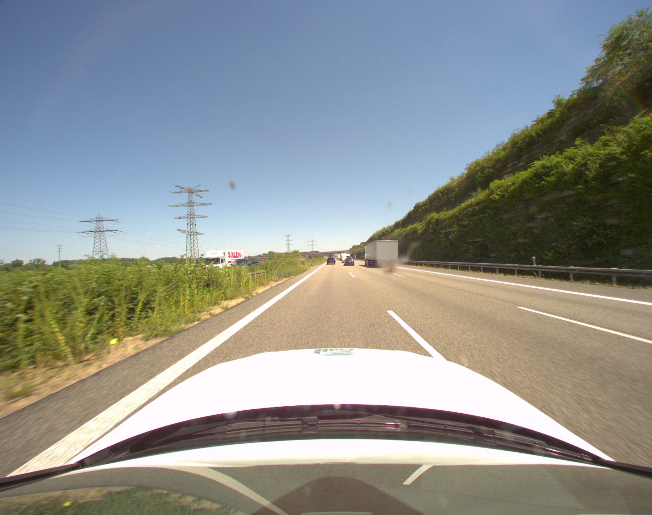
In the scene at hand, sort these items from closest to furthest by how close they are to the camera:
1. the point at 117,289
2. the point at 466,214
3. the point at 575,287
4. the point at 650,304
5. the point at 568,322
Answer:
1. the point at 117,289
2. the point at 568,322
3. the point at 650,304
4. the point at 575,287
5. the point at 466,214

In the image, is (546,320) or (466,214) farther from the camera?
(466,214)

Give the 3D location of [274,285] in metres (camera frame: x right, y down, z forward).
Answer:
(-3.28, 1.69, 14.17)

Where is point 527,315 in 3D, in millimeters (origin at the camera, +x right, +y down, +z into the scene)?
(4883, 1447, 6058)

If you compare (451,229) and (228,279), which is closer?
(228,279)

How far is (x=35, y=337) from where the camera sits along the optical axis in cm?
367

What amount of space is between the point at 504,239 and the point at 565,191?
6.04 metres

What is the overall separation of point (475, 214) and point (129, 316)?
3194 centimetres

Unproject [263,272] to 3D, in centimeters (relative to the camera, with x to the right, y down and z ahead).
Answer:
(-421, 102, 1527)

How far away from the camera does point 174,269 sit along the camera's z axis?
762 centimetres

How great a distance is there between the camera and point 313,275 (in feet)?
68.7

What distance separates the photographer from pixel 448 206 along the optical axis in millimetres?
45997

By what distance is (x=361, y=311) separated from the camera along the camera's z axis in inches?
271

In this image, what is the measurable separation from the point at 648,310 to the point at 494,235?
19275mm

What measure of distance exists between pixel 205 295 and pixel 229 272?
3.49 meters

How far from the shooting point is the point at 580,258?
49.7 feet

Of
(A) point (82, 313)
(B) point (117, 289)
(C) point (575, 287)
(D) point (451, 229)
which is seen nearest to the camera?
(A) point (82, 313)

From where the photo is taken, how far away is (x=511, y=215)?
22.3 m

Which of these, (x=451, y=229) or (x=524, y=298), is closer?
(x=524, y=298)

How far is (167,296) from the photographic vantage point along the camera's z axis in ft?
21.4

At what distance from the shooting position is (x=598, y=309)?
6536mm

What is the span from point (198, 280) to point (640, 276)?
17.4m

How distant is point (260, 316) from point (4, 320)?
414cm
